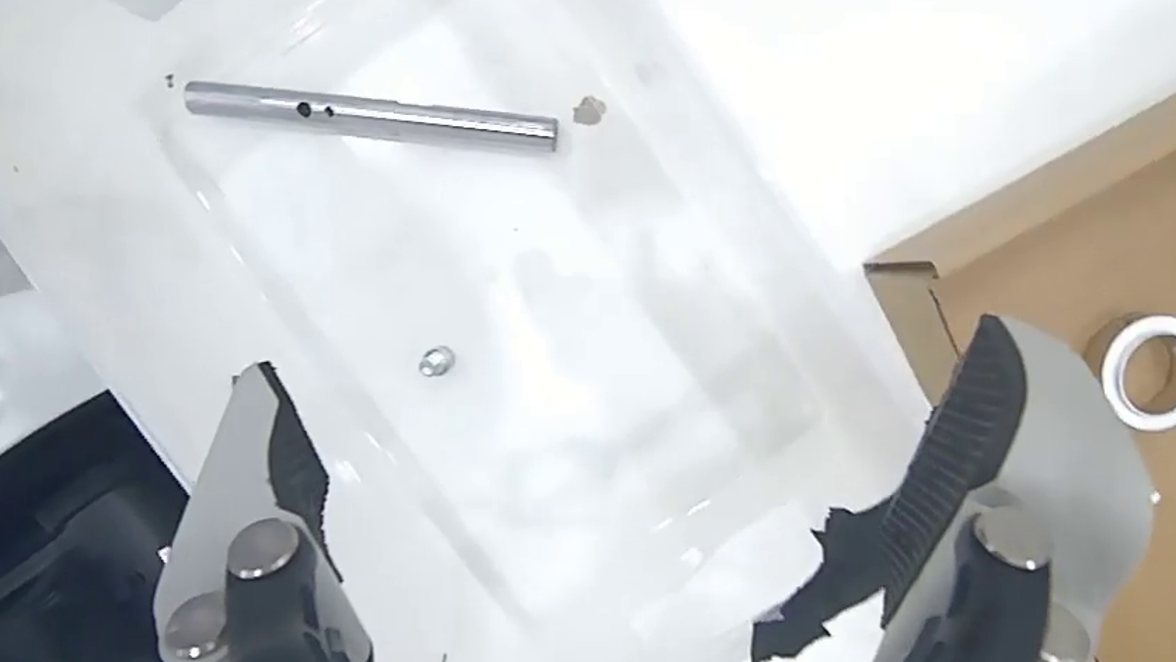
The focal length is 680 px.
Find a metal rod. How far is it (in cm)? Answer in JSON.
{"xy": [213, 100], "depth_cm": 27.8}
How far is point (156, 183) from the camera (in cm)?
28.3
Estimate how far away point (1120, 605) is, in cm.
30.2
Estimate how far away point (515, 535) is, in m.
0.30
